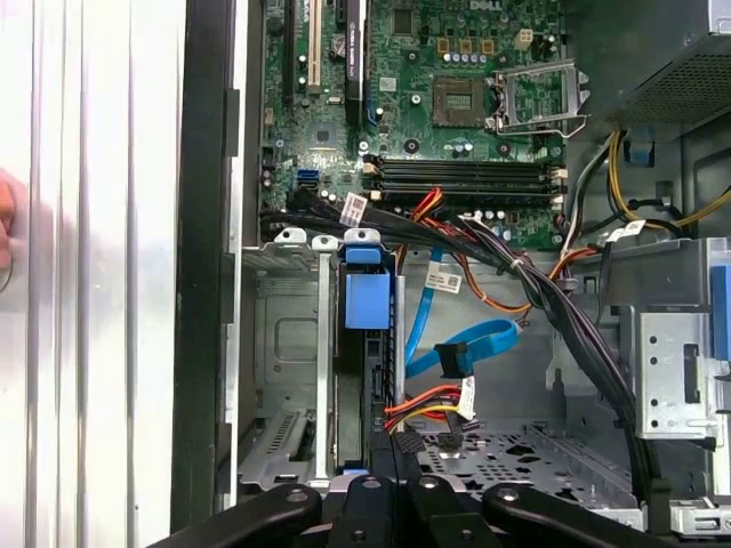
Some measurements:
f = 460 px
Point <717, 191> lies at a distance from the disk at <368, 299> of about 31.3 cm.
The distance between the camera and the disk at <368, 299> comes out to 21.7 cm.
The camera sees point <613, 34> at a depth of 31.2 cm.
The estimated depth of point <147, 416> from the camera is 36.7 cm.
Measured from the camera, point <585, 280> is 33.1 cm away.
